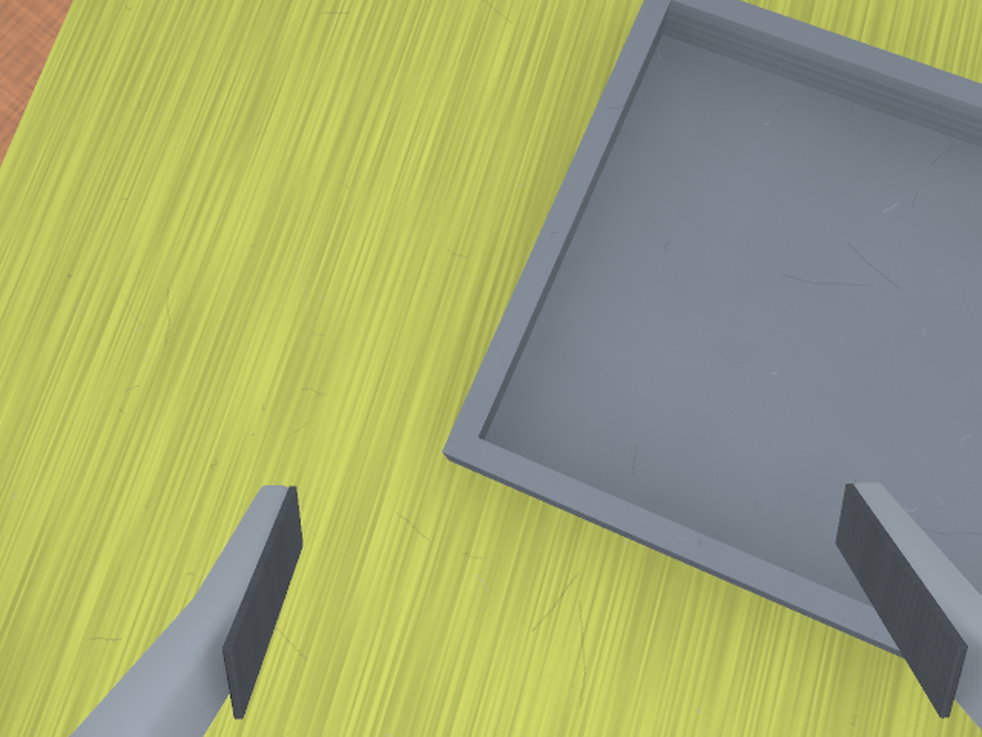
delta to the spot at pixel (x=20, y=192) (gripper frame) (cm; use signs: + is right and down and forward): (-15.9, -1.2, 16.1)
finger alignment to the spot at pixel (x=490, y=548) (cm; use signs: + is right and down): (-1.2, 7.2)
the tray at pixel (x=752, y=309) sideways correction (cm; positive means right): 6.2
the spot at pixel (x=148, y=267) lateral displacement from the gripper axis (cm; use signs: + is right): -11.7
